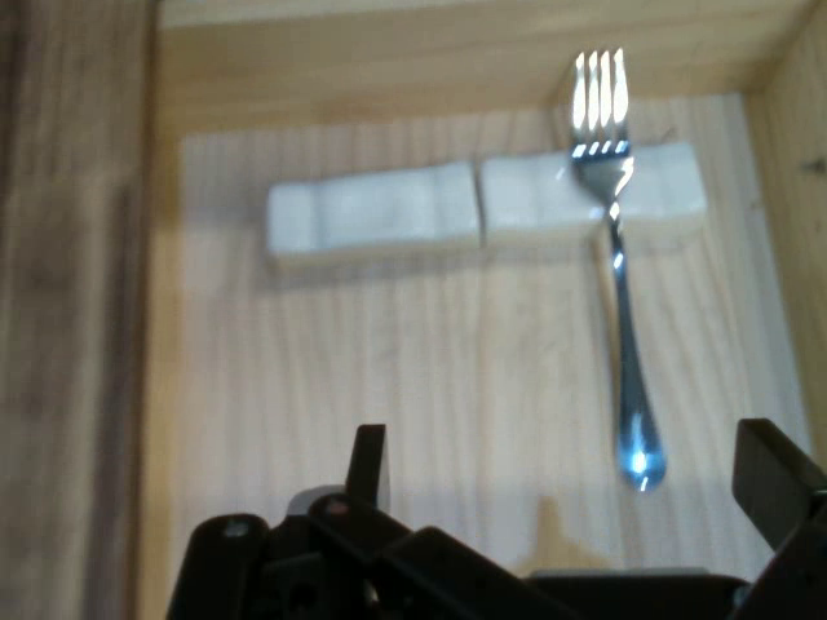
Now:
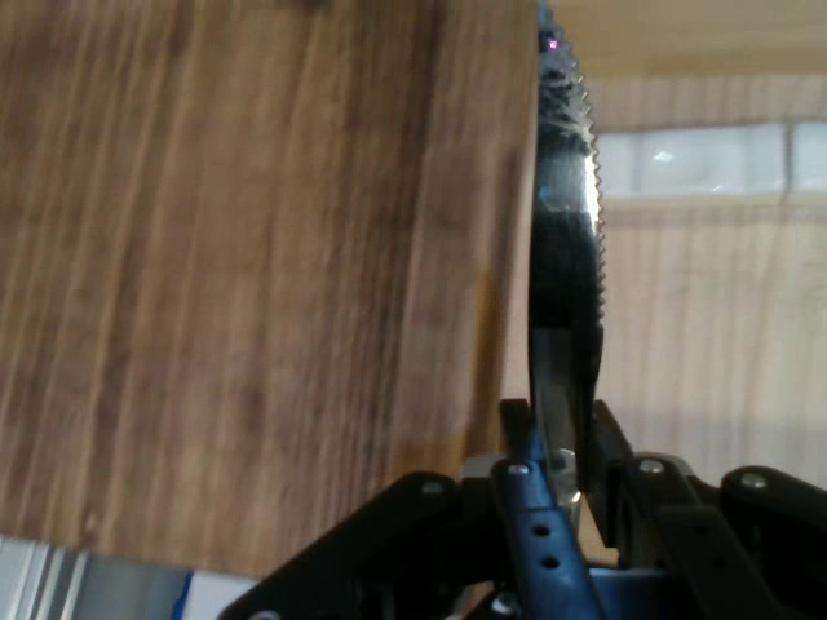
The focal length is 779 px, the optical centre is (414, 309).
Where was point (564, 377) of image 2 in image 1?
out of view
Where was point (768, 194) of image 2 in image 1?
[464, 235]
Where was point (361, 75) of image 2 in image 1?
out of view
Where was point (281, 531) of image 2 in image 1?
out of view
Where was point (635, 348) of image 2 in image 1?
[344, 429]
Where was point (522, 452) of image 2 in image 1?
on the gripper
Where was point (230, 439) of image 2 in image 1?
out of view
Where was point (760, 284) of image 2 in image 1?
[473, 335]
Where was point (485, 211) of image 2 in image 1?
[95, 260]
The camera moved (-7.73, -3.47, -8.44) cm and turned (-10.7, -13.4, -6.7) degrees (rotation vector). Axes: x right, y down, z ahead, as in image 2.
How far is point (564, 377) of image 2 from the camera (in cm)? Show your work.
Same point in image 1: out of view, so can't triangulate
Depth by eye ≈ 16.4 cm
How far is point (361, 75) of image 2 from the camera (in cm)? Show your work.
Same point in image 1: out of view, so can't triangulate
Depth by eye ≈ 41.9 cm
